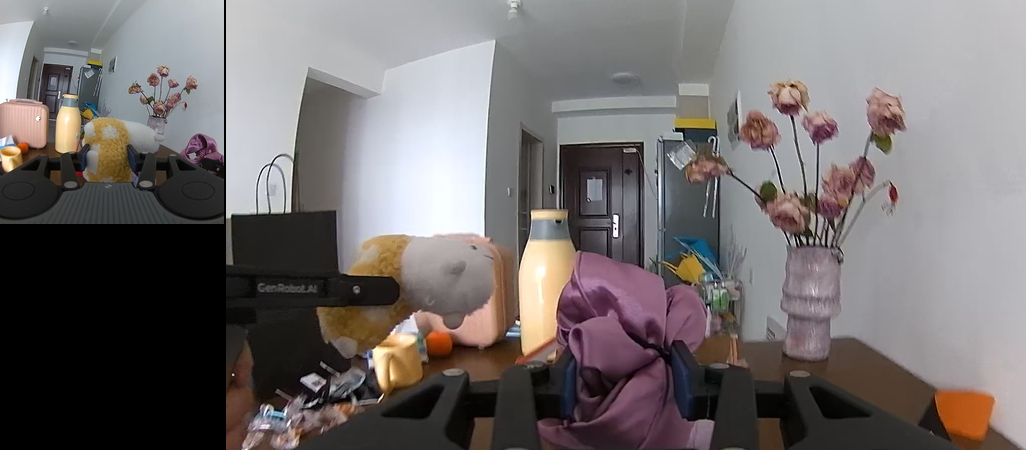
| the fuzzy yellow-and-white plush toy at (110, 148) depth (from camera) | 11.6 cm. |
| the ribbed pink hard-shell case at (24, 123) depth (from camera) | 54.5 cm. |
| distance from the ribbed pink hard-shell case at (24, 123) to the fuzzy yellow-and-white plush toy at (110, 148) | 62.1 cm. |
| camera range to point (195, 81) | 61.9 cm. |
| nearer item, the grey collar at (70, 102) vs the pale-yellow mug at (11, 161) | The pale-yellow mug. |
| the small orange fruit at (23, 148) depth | 49.9 cm. |
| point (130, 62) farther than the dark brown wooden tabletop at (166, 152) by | 92.2 cm. |
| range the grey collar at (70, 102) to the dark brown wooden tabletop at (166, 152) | 73.6 cm. |
